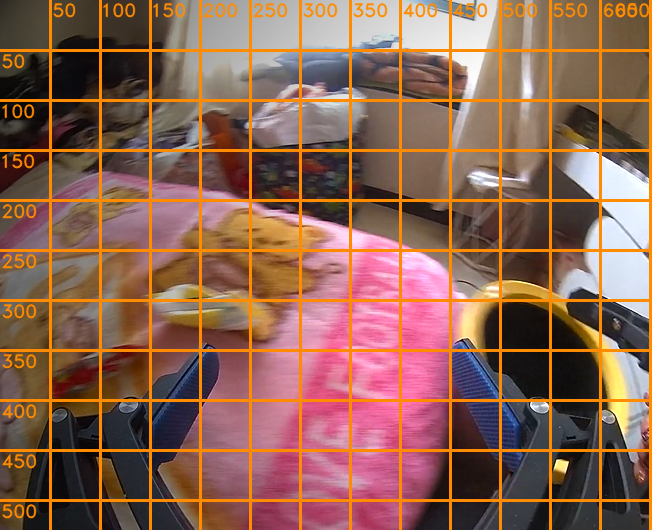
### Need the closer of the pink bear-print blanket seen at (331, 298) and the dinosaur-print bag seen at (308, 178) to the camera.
the pink bear-print blanket

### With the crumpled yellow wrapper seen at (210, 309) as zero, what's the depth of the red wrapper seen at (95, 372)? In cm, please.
-8.4 cm

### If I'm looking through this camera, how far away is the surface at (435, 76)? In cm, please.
108.9 cm

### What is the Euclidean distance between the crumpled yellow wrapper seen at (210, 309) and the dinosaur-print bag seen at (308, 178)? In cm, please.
97.8 cm

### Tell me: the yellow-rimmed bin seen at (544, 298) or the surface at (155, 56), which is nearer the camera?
the yellow-rimmed bin seen at (544, 298)

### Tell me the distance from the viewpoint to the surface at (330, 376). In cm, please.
23.5 cm

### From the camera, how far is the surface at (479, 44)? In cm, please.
80.1 cm

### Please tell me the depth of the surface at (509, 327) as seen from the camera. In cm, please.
33.0 cm

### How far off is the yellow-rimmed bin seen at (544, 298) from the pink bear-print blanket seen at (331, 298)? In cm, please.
30.0 cm

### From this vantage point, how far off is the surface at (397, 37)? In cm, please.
114.3 cm

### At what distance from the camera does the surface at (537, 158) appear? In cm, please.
89.2 cm

